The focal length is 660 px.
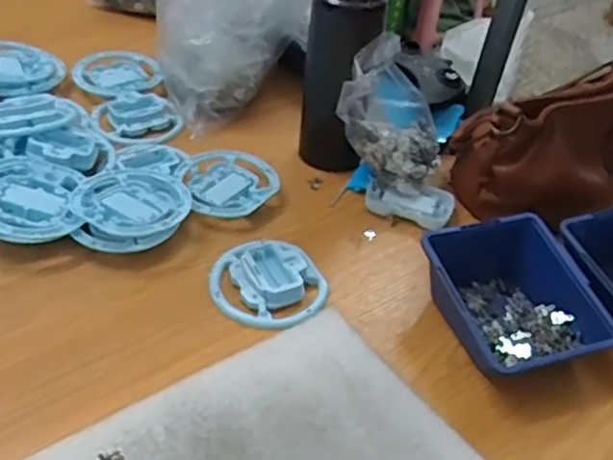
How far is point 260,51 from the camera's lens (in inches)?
29.97

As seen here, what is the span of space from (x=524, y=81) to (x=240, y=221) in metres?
1.787

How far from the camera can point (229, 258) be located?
1.951 feet

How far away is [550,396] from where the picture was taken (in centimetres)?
53.3

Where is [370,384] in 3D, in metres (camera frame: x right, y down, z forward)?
(0.049, 0.120, 0.510)

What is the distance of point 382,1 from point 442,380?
0.354 m

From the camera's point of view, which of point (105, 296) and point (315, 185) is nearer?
point (105, 296)

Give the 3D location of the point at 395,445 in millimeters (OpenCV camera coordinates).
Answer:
(64, 154, 471)

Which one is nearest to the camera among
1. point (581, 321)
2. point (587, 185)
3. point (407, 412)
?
point (407, 412)

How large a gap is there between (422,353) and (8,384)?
325 mm

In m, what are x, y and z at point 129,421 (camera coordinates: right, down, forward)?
(-0.125, 0.135, 0.464)

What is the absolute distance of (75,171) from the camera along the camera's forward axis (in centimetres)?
62.5

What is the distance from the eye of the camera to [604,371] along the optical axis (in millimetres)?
546

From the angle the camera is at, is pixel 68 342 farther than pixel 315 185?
No

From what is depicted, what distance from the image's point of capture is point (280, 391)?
1.628ft

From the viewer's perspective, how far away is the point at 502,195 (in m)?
0.648

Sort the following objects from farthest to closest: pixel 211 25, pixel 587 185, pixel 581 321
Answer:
pixel 211 25
pixel 587 185
pixel 581 321

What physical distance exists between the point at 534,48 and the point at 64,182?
1991 mm

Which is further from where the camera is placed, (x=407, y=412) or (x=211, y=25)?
(x=211, y=25)

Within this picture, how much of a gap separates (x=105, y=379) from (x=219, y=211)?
0.648 ft

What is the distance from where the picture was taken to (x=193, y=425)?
1.533 ft

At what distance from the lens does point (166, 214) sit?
0.592 m

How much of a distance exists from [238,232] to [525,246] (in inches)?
10.53
